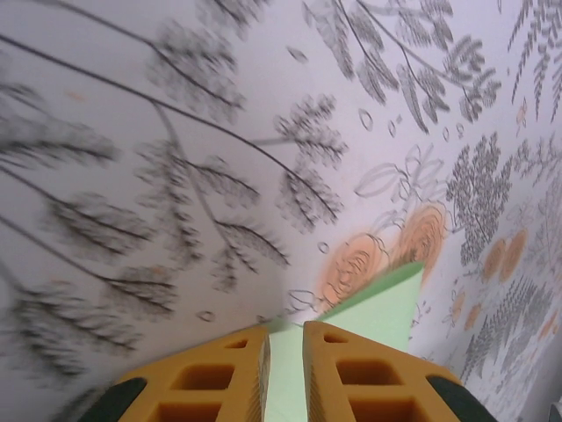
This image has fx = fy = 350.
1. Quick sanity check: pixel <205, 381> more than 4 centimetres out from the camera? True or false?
True.
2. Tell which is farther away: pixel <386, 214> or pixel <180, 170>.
pixel <386, 214>
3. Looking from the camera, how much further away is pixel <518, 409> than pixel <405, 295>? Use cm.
Pixel <518, 409> sits 41.6 centimetres further back.
